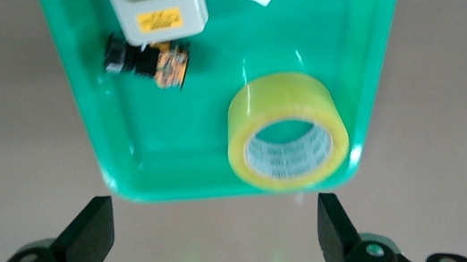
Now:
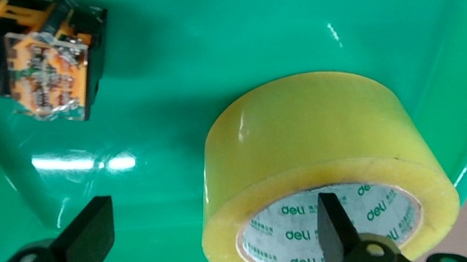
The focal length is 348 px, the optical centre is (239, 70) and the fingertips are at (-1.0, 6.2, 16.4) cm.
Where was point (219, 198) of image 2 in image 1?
[237, 126]
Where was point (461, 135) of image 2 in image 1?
[353, 105]
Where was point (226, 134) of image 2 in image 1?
[240, 100]
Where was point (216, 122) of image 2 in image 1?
[235, 96]
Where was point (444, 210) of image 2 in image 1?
[340, 137]
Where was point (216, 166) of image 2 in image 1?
[235, 115]
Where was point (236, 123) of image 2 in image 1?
[245, 94]
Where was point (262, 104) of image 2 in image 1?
[257, 86]
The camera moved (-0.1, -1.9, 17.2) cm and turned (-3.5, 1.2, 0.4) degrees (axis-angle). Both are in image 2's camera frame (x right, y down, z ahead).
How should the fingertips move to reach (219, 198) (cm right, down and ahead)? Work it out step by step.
Same point in image 1: (237, 126)
Lens distortion: small
Without the rotation = (237, 126) rotated by (3.5, -1.2, -0.4) degrees = (230, 104)
Disparity in y = 104 − 198 = -94 px
Pixels from centre = 104 − 70 = 34 px
Depth = (focal length × move down − pixels from centre × move ahead) / disparity = (348 × (-1.9) − 34 × 17.2) / (-94) = (-661.2 − 584.8) / (-94) = -1246 / (-94) = 13.3 cm
Right of the camera = (x − centre x) × depth / focal length = (219 − 239) × 13.3 / 348 = -0.8 cm
Down from the camera = (y − centre y) × depth / focal length = (198 − 70) × 13.3 / 348 = 4.9 cm
Offset = (right, down, depth) − fingertips = (-0.8, 4.9, 13.3) − (-1.0, 6.2, 16.4) = (0.2, -1.3, -3.1) cm
Would closing now pinch that exact spot? maybe
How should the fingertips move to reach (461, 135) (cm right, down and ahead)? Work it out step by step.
Same point in image 1: (353, 105)
Lens distortion: small
Without the rotation = (353, 105) rotated by (3.5, -1.2, -0.4) degrees = (345, 83)
Disparity in x = 345 − 461 = -116 px
Pixels from centre = 345 − 239 = 106 px
Depth = (focal length × move right − pixels from centre × move ahead) / disparity = (348 × (-0.1) − 106 × 17.2) / (-116) = (-34.8 − 1823.2) / (-116) = -1858 / (-116) = 16.0 cm
Right of the camera ≈ 10.4 cm
Down from the camera ≈ 3.0 cm
Offset = (right, down, depth) − fingertips = (10.4, 3.0, 16.0) − (-1.0, 6.2, 16.4) = (11.4, -3.2, -0.4) cm
Would closing now pinch that exact spot? no
